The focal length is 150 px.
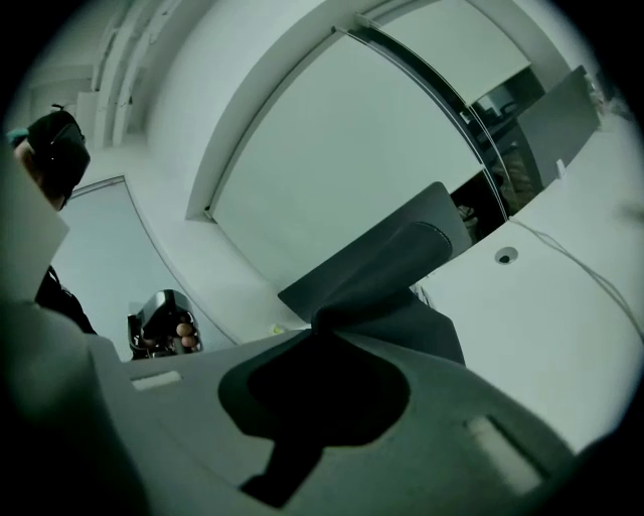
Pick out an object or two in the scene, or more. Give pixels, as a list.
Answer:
- desk (543, 302)

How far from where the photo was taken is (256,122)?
55.6cm

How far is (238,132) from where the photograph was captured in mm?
585

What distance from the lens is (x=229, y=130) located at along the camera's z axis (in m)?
0.55

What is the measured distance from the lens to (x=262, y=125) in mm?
548
